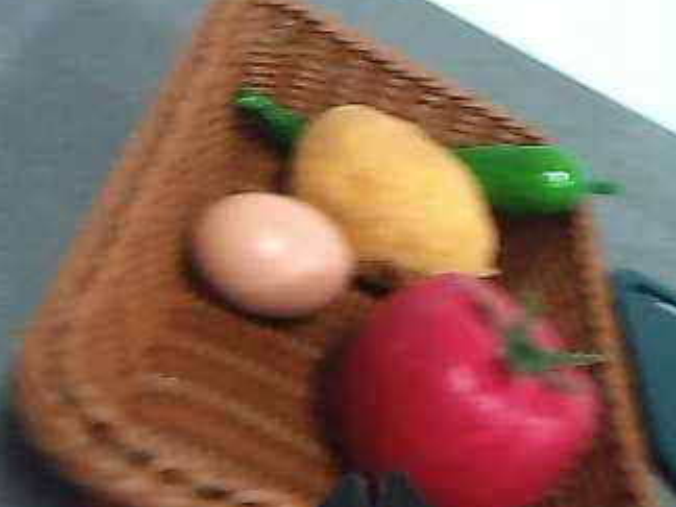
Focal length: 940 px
To crop this photo so the tomato at <468, 397> is cut out but the brown egg at <268, 251> stays in, which side should be trimmed: left or right?
Answer:
right
Which appears later when sweeping across the photo from left to right, the yellow rounded fruit at <407, 203> or the green pepper at <522, 178>?
Answer:
the green pepper
Which way should a wrist camera swing, right or left, to re-center its view from the green pepper at <522, 178> to the brown egg at <268, 251>?
Answer:
left
If you counted objects on each side of the photo's vertical midline, which side's count, left or right, would leave out the tomato at <468, 397>?
Answer:
left
Rejecting the object shown lower in the frame, which of the tomato at <468, 397> or the yellow rounded fruit at <407, 203> would be chosen?
Answer:
the yellow rounded fruit
